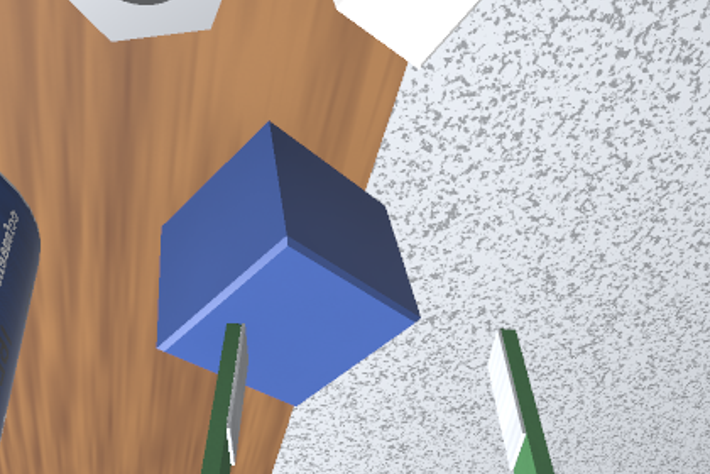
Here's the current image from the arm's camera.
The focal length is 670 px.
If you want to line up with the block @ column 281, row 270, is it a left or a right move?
Left
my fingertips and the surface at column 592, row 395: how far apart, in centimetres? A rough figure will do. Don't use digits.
Seventeen centimetres
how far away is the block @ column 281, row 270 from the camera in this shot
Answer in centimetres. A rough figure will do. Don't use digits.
Fourteen centimetres
